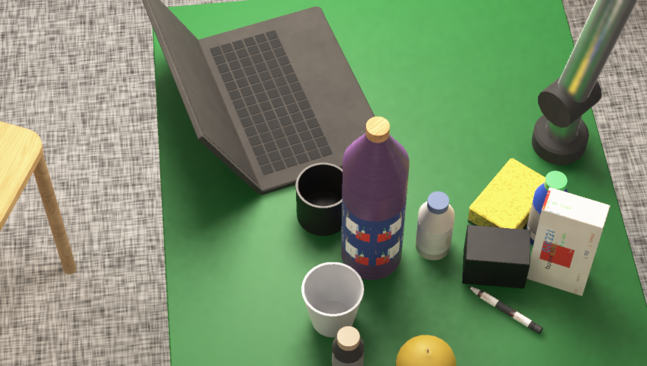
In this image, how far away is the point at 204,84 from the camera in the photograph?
6.816 feet

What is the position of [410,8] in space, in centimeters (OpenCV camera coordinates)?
(14.3, -28.8, 227.1)

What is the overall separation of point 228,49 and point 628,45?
141.0 centimetres

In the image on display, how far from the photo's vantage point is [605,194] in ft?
6.765

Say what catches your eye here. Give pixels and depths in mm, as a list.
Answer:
- bottle (348,348): 1821 mm
- cup (332,296): 1949 mm

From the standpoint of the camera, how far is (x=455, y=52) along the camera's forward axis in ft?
7.277

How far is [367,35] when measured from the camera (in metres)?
2.239

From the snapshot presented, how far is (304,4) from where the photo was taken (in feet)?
7.473

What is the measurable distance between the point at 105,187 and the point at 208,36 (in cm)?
93.3

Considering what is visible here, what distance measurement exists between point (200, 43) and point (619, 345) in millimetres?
816

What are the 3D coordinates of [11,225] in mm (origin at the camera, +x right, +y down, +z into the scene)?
(-682, 93, 3015)

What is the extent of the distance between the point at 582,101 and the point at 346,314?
0.472 meters

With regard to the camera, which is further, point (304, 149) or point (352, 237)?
point (304, 149)

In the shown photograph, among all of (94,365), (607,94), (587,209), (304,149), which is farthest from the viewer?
(607,94)

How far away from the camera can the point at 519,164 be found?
204.7 cm

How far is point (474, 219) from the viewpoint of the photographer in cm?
201.5

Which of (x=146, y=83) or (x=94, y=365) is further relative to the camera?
(x=146, y=83)

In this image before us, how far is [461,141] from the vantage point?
211.8 centimetres
